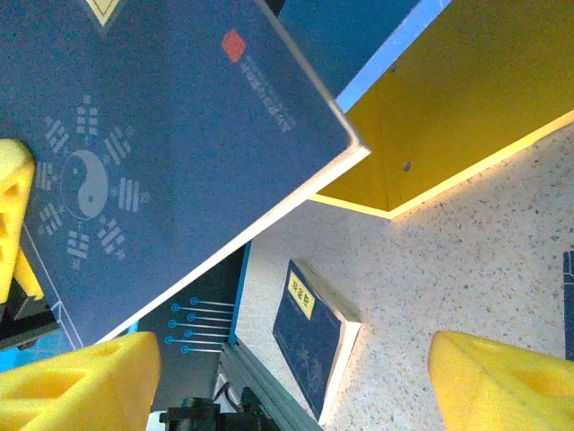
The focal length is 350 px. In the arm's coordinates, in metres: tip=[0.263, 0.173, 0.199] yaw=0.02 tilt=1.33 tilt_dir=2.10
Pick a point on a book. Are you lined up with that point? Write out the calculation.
Book: pixel (176, 121)
Going straight down, the gripper lands: right of the picture
Gap right in the picture ≈ 0.010 m (measured in the arm's xy plane; from this camera angle, the point appears left of the landing spot)
Gap up in the picture ≈ 0.056 m
Picture right, in the arm's axes = (cos(yaw), sin(yaw)) = (cos(0.02), sin(0.02)) = (1.000, 0.020)
Picture up, in the arm's axes = (-sin(yaw), cos(yaw)) = (-0.020, 1.000)
Move = gap right · picture right + gap up · picture up = 0.010 · (1.000, 0.020) + 0.056 · (-0.020, 1.000) = (0.009, 0.056) m
New position = tip + move = (0.263, 0.173) + (0.009, 0.056) = (0.272, 0.229) m
Distance to move = √(0.009² + 0.056²) = 0.057 m
Lined up (within 0.02 m)? 0.057 ≥ 0.02, so no
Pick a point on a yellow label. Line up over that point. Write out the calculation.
Yellow label: pixel (303, 298)
Going straight down, the gripper lands: right of the picture
Gap right in the picture ≈ -0.317 m
Gap up in the picture ≈ 0.137 m
Picture right, in the arm's axes = (cos(yaw), sin(yaw)) = (cos(0.02), sin(0.02)) = (1.000, 0.020)
Picture up, in the arm's axes = (-sin(yaw), cos(yaw)) = (-0.020, 1.000)
Move = gap right · picture right + gap up · picture up = -0.317 · (1.000, 0.020) + 0.137 · (-0.020, 1.000) = (-0.320, 0.131) m
New position = tip + move = (0.263, 0.173) + (-0.320, 0.131) = (-0.057, 0.304) m
Distance to move = √((-0.320)² + 0.131²) = 0.346 m
Lined up to begin with (within 0.02 m)? 0.346 ≥ 0.02, so no
